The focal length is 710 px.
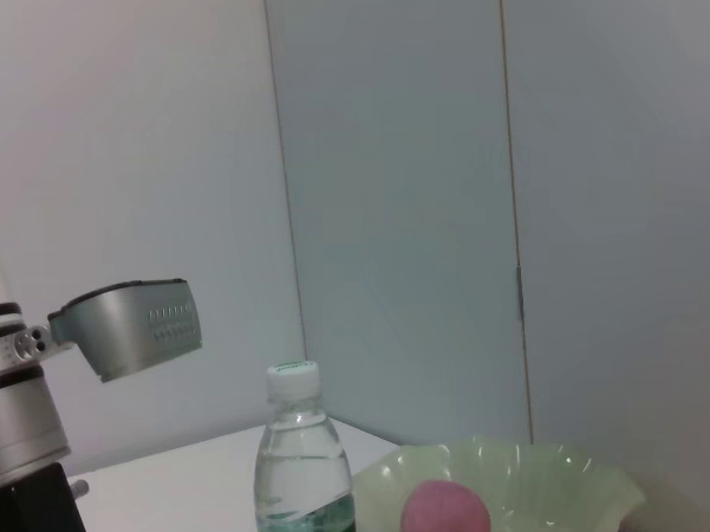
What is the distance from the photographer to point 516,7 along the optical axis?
59.2cm

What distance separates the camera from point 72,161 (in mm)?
815

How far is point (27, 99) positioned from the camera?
78.7 centimetres

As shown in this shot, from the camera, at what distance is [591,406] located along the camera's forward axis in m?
0.58

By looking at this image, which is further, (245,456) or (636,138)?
(245,456)

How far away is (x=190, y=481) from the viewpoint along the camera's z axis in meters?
0.75

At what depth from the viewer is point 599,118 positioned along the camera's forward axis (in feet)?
1.76

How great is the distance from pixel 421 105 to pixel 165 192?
0.34 metres

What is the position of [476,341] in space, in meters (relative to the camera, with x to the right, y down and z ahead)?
(0.116, 0.072, 0.683)

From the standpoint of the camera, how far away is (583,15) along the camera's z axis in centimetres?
54.0

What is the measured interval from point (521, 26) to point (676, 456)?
1.168 ft

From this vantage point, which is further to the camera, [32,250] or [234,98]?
[234,98]

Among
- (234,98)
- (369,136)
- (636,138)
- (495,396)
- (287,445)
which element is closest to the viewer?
(287,445)

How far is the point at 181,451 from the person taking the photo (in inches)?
33.55

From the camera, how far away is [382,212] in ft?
2.56

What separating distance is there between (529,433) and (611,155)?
25.9 centimetres

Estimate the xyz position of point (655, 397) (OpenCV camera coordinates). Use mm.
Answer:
(221, 97, 527)

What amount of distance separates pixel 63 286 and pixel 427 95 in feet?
1.50

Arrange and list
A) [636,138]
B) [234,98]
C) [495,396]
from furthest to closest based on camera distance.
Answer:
[234,98] → [495,396] → [636,138]

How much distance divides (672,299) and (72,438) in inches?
25.90

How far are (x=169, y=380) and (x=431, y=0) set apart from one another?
532 millimetres

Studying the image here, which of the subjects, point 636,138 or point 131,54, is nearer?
point 636,138

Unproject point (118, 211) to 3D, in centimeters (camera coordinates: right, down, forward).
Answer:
(-27.5, -6.4, 84.4)
